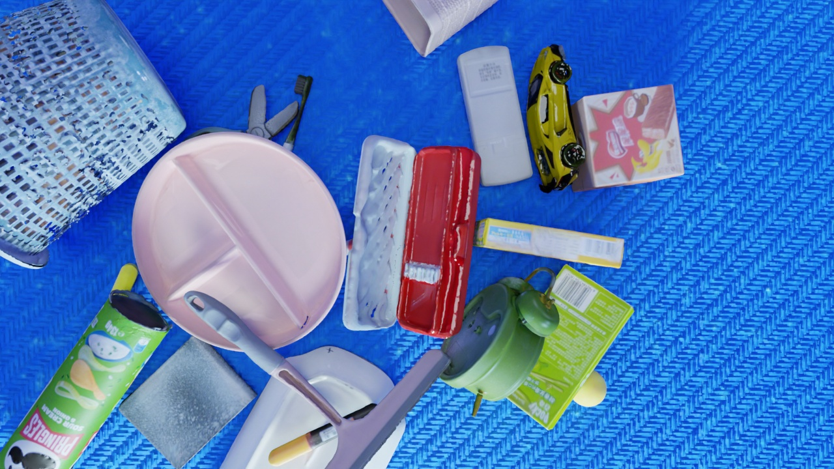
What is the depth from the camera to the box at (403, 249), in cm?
61.1
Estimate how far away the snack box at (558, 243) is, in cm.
62.4
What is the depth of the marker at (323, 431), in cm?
61.9
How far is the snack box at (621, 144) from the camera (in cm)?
63.1
